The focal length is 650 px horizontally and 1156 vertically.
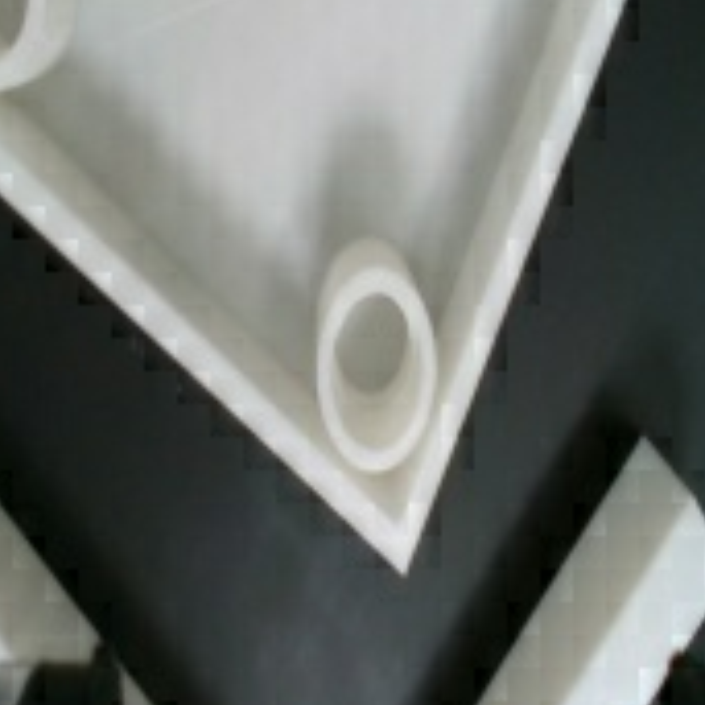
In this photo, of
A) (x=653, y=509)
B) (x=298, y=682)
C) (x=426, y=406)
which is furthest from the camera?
(x=298, y=682)

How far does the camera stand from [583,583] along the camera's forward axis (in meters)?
0.209

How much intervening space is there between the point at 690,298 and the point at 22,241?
20.7cm

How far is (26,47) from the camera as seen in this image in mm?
155

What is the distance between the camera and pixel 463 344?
6.96 inches

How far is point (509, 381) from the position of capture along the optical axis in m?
0.210

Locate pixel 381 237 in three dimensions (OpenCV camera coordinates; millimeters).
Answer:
(9, -20, 195)

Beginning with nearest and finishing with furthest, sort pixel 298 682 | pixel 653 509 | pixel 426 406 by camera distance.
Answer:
pixel 426 406 < pixel 653 509 < pixel 298 682

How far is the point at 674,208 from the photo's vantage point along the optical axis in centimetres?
20.6

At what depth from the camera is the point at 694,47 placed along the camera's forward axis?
0.199m

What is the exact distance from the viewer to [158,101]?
0.184 metres

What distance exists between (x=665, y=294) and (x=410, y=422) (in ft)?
0.303

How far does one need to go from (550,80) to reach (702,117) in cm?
6.1

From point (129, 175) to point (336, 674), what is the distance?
113mm

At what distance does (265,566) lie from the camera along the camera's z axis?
8.39 inches

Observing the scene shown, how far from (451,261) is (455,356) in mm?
24

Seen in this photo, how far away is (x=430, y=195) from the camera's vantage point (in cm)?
19.5

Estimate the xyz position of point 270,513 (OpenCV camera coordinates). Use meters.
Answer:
(-0.027, 0.029, 0.210)

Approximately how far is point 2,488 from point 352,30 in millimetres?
133

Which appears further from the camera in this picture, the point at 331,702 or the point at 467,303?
the point at 331,702

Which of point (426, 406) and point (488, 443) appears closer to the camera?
point (426, 406)

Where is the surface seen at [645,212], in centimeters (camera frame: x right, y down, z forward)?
(9.2, -2.5, 20.5)
